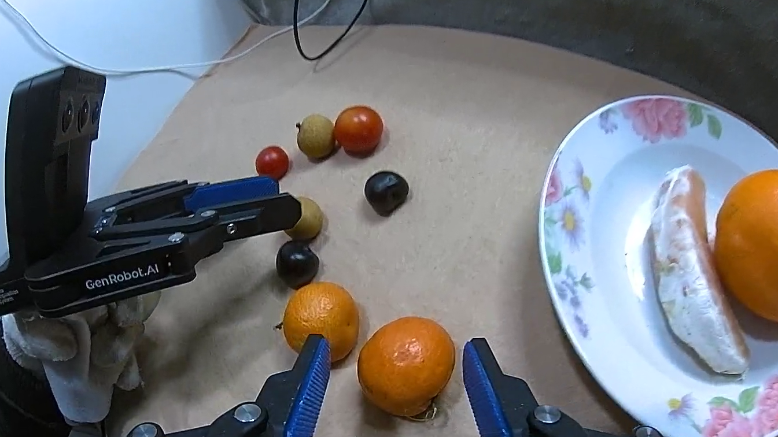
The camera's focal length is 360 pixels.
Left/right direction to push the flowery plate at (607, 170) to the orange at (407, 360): left.
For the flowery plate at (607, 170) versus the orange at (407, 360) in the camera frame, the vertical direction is up.
